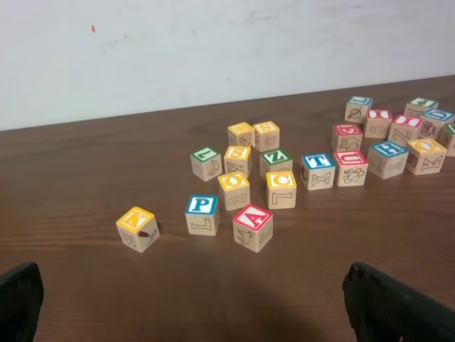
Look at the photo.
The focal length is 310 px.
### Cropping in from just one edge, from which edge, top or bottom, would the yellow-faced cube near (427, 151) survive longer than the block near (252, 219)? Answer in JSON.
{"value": "bottom"}

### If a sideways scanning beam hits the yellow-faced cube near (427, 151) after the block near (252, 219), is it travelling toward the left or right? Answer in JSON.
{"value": "right"}

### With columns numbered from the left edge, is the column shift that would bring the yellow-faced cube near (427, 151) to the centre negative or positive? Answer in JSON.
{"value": "negative"}

